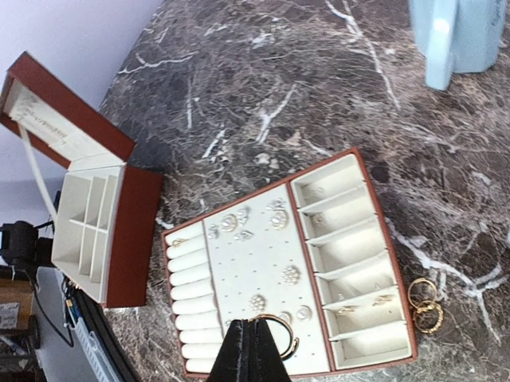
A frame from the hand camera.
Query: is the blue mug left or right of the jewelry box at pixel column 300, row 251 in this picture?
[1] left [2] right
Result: [2]
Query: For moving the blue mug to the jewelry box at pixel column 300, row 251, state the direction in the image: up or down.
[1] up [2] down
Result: [2]
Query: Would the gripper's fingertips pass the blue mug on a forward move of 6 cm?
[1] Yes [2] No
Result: [2]
